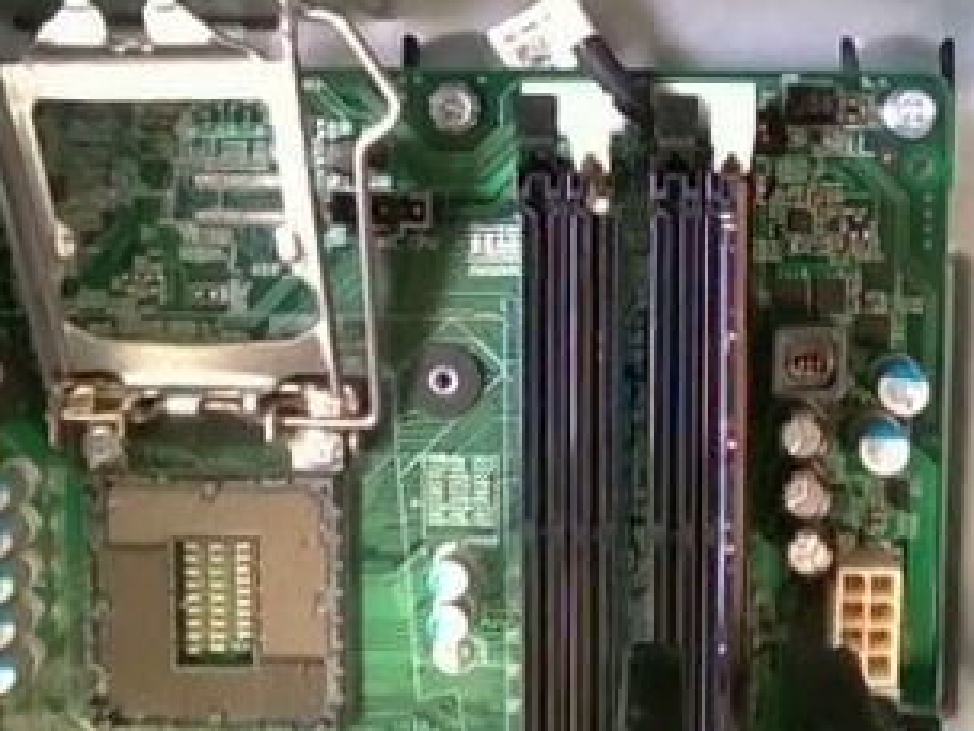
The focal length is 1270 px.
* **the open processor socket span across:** 40 mm
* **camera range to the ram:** 194 mm
